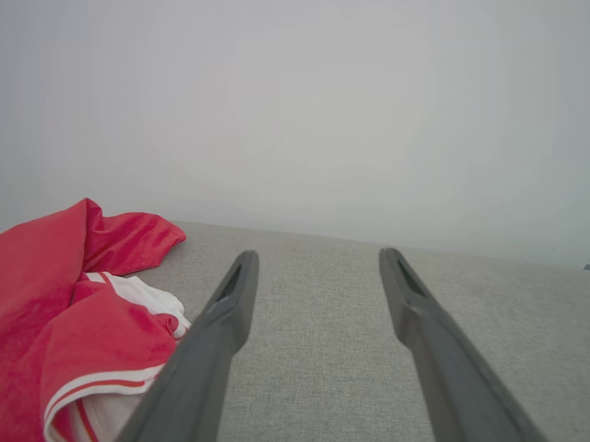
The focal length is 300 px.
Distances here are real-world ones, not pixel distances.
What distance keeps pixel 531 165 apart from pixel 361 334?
19.40 inches

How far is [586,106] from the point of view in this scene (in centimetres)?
47.4

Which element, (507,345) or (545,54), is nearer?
(507,345)

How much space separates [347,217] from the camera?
0.586m

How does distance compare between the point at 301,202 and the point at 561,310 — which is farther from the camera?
the point at 301,202

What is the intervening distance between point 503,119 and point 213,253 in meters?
0.520

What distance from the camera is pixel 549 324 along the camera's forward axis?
321 mm

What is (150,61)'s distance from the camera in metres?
0.469

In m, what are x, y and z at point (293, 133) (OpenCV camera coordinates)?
(-0.002, -0.148, 0.513)

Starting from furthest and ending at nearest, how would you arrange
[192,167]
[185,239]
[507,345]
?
[192,167] > [185,239] > [507,345]

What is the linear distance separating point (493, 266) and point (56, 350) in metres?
0.501

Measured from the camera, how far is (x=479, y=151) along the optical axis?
51.6 cm

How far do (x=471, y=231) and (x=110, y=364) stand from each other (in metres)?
0.623

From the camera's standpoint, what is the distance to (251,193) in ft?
1.872

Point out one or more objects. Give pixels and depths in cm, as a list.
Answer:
- garment (22, 320): 21.6 cm

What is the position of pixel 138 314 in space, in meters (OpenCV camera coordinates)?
(-0.115, 0.069, 0.234)

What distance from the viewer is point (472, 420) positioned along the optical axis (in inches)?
2.09

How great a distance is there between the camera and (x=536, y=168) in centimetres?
52.8
